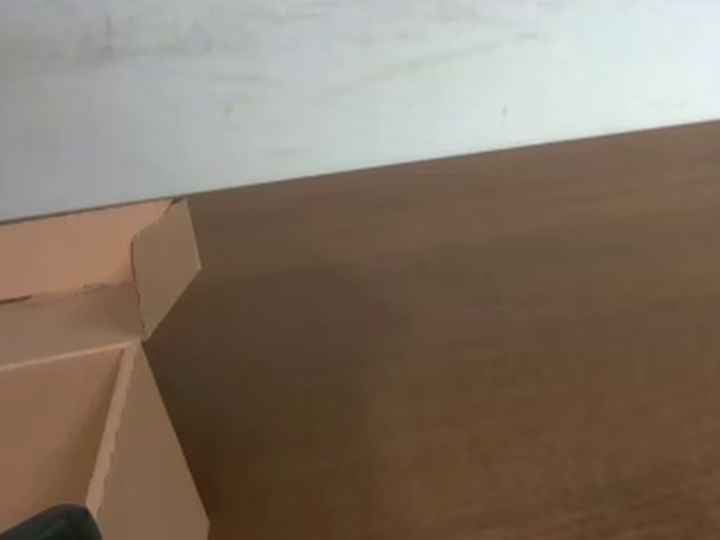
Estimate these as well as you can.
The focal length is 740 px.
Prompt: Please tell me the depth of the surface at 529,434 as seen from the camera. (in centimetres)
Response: I'd estimate 33.7 cm.

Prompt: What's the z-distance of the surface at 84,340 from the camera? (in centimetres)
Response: 29.8 cm, roughly.

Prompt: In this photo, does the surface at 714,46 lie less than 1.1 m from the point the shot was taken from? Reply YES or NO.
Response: YES

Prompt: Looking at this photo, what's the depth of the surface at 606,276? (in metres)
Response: It's about 0.439 m away.

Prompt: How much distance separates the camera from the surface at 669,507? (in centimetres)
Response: The camera is 28.8 cm from the surface at 669,507.

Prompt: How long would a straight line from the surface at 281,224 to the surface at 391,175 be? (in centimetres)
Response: Straight line: 10.6 cm.

